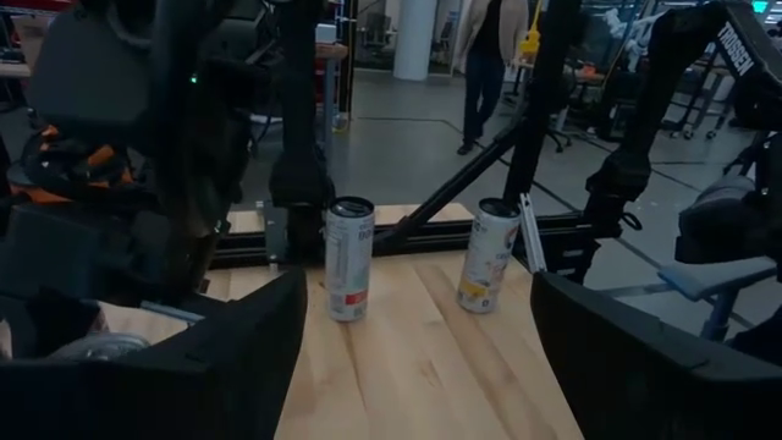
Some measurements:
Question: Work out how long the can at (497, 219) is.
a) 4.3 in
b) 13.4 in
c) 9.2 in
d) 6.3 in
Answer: d)

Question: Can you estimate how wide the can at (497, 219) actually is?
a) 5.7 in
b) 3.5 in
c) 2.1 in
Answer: c)

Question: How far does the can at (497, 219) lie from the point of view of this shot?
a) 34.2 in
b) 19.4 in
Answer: b)

